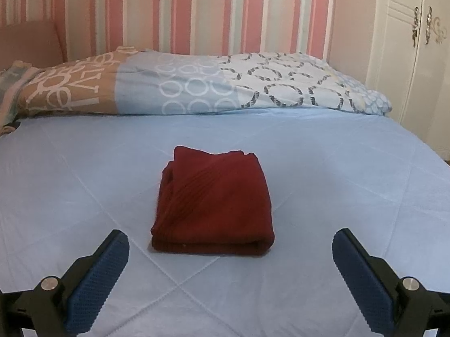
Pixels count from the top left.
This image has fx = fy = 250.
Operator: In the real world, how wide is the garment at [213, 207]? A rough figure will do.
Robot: 22 centimeters.
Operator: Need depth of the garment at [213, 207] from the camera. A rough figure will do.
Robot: 44 centimeters.
